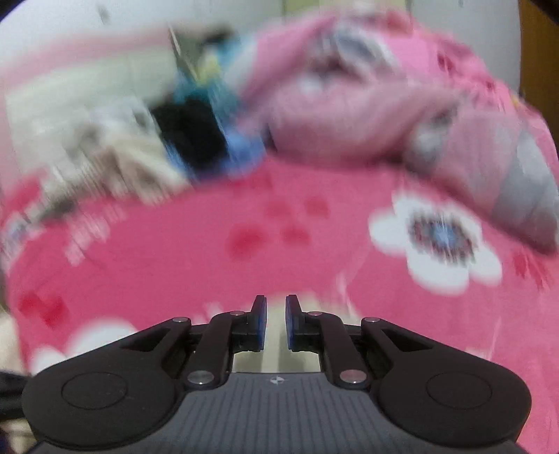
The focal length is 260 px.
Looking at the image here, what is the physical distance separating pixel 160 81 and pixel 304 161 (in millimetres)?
997

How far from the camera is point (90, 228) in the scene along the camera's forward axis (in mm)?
403

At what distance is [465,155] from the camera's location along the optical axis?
41.3 cm

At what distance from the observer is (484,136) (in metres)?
0.37

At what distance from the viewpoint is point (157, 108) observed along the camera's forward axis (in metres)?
0.53

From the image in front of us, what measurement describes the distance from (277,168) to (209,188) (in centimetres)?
17.5

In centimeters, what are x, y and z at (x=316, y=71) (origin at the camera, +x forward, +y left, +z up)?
(62.5, -11.0, 48.6)

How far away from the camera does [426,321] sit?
24.3 cm

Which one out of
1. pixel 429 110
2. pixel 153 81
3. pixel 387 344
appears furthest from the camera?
pixel 153 81

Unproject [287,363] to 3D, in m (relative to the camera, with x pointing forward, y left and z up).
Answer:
(0.217, -0.008, -0.110)

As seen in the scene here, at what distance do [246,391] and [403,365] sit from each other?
0.133 ft

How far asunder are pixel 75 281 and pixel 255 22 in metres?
2.08

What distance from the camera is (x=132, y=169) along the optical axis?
483 millimetres

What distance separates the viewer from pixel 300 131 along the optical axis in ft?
1.91

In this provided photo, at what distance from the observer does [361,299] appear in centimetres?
27.8

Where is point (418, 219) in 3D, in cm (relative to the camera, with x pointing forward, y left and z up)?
(40.4, -24.4, 3.8)

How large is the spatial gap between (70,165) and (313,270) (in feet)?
2.21

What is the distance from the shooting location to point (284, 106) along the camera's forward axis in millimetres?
611

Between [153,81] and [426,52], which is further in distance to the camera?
[153,81]

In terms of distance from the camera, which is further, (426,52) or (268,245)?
(426,52)

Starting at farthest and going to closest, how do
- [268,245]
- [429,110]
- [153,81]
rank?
1. [153,81]
2. [429,110]
3. [268,245]

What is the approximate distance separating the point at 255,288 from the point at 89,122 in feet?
1.88

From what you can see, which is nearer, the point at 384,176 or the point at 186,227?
the point at 186,227
